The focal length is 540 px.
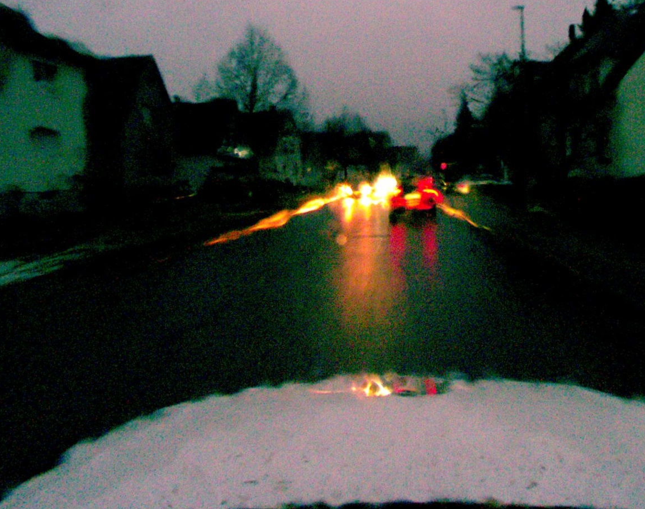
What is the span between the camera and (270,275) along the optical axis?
9227mm

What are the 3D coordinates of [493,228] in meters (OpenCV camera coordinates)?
(4.71, -0.67, 14.40)

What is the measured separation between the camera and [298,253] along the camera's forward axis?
1137 centimetres

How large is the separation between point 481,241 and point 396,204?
25.5ft

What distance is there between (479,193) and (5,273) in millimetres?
27747

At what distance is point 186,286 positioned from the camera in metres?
8.51

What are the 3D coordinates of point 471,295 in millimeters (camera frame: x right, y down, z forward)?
(1945, 525, 6937)

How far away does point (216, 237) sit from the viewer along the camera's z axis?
15247 millimetres

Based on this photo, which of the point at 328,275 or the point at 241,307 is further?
the point at 328,275

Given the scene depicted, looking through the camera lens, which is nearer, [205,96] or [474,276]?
[474,276]

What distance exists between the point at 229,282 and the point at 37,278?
3.61 meters

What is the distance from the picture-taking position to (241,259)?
36.2 feet

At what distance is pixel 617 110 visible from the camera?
787 inches

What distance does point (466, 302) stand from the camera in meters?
6.61

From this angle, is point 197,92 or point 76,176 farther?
point 197,92

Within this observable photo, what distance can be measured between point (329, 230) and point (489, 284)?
9.40 metres

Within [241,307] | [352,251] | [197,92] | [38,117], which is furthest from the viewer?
[197,92]

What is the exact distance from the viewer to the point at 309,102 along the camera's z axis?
104ft

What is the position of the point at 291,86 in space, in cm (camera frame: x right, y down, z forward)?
(-170, -957, 3081)

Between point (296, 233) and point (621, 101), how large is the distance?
1431 cm

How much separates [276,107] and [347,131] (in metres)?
36.5

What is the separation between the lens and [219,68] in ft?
103

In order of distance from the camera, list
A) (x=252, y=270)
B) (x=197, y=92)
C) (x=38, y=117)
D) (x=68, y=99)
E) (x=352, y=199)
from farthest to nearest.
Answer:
(x=352, y=199) → (x=197, y=92) → (x=68, y=99) → (x=38, y=117) → (x=252, y=270)
